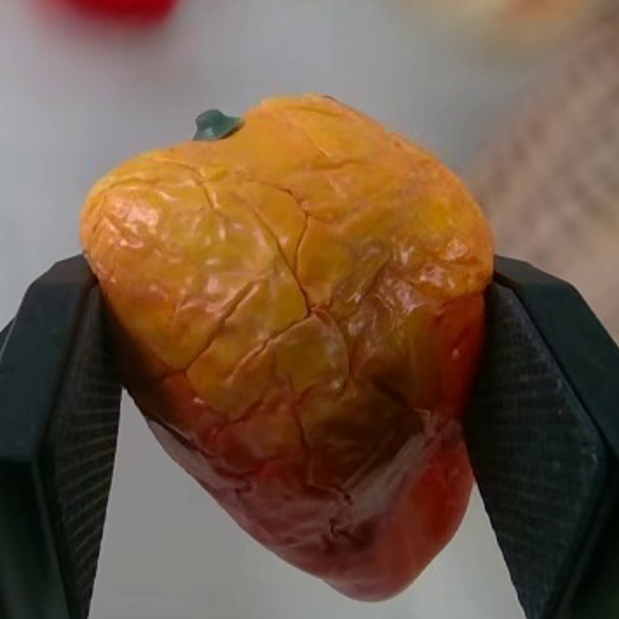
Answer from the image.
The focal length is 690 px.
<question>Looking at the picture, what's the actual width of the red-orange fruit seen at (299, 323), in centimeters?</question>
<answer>4.5 centimeters</answer>
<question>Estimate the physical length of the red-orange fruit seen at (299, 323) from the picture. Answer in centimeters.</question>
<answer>6.7 centimeters</answer>
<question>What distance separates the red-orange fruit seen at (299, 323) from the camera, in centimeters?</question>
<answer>7.4 centimeters</answer>
